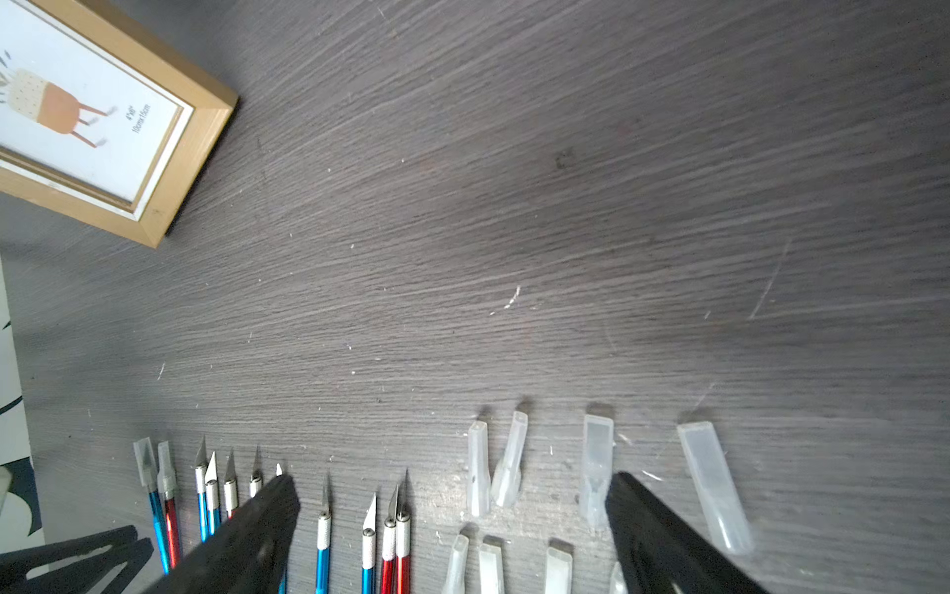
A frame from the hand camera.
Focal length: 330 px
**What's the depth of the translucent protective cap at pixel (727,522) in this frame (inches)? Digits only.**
4.9

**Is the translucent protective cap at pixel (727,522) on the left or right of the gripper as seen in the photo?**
right

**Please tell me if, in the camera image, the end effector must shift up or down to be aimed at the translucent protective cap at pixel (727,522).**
down

